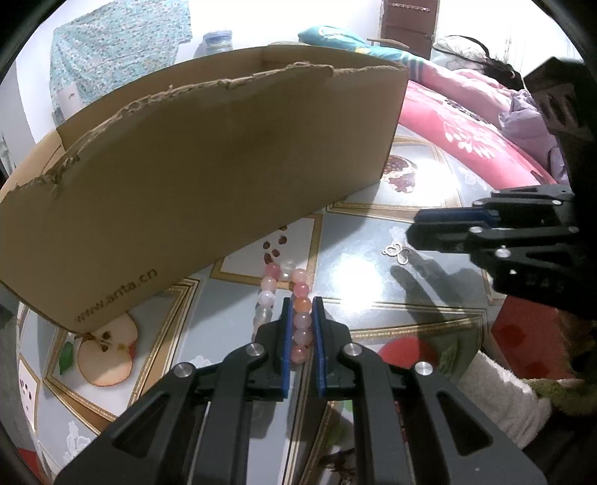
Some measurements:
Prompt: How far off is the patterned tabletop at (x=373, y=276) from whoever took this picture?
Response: about 14.4cm

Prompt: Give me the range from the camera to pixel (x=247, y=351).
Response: about 7.7cm

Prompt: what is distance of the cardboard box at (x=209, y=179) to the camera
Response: about 10.1cm

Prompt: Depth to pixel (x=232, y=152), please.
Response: about 9.7cm

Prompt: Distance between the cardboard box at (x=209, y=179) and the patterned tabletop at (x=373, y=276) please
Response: about 11.4cm

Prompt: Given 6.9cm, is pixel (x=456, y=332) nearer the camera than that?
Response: no

